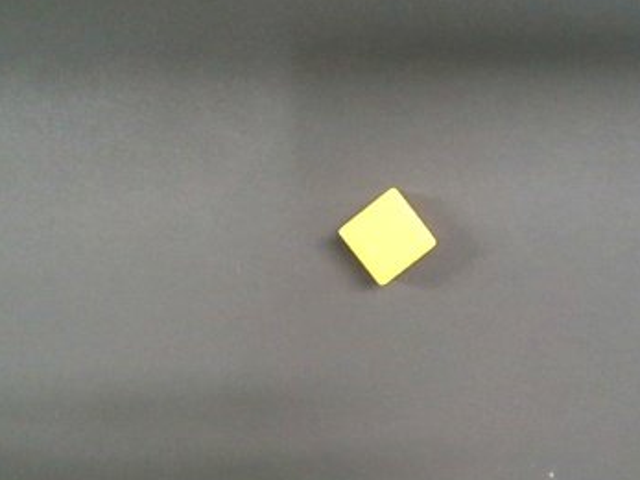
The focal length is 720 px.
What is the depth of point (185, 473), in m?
0.58
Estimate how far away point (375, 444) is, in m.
0.57
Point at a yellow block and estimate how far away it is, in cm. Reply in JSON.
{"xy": [386, 235], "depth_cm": 49.9}
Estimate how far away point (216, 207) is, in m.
0.55
